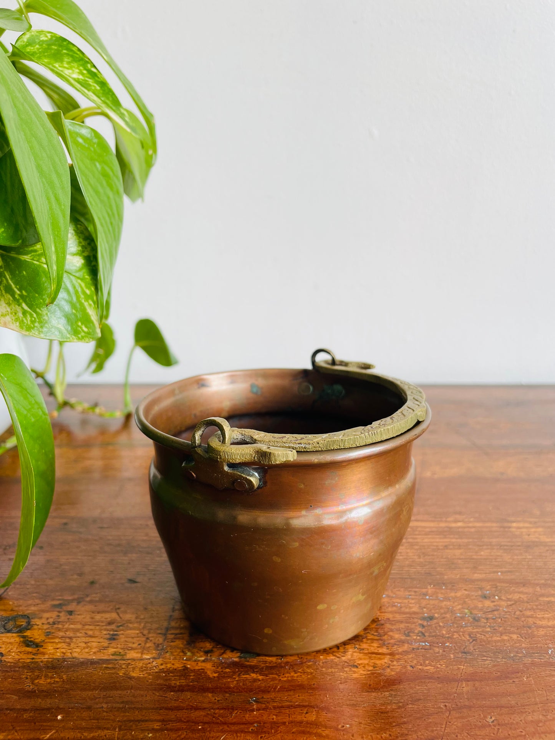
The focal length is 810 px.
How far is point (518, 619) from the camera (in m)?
0.390
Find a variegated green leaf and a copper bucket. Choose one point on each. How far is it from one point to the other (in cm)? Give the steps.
Variegated green leaf: pixel (97, 191), depth ~ 35.7 cm
Copper bucket: pixel (282, 499), depth ~ 33.8 cm
Difference across the image ~ 15.6 cm
Depth difference = 35.7 - 33.8 = 1.9 cm
Total distance = sqrt(difference across the image**2 + depth difference**2) = sqrt(15.6**2 + 1.9**2) = 15.7 cm
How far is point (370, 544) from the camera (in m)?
0.354
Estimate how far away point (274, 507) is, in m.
0.339
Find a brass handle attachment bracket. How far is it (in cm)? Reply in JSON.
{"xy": [230, 456], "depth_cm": 32.4}
